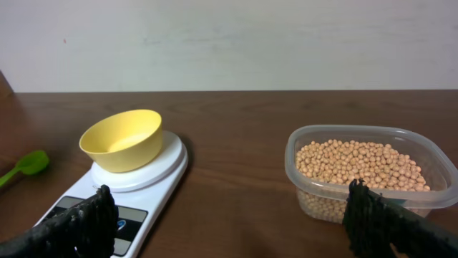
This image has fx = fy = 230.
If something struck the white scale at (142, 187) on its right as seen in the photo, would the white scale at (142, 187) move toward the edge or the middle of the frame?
The edge

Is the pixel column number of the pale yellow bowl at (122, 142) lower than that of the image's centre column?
Yes

